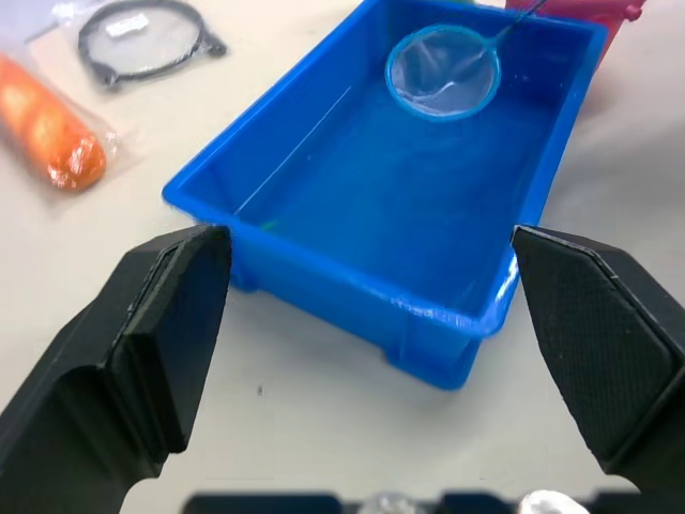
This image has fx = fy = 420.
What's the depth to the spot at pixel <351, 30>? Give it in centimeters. The spot at pixel <351, 30> sits about 28.6 centimeters away.
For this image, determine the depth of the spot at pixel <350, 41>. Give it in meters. About 0.290 meters.
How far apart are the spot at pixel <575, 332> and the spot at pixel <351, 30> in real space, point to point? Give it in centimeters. My estimate is 27.4 centimeters.
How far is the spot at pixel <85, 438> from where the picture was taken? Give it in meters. Estimated at 0.055 meters.
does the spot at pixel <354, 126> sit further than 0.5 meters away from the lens No.
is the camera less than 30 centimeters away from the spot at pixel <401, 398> Yes.
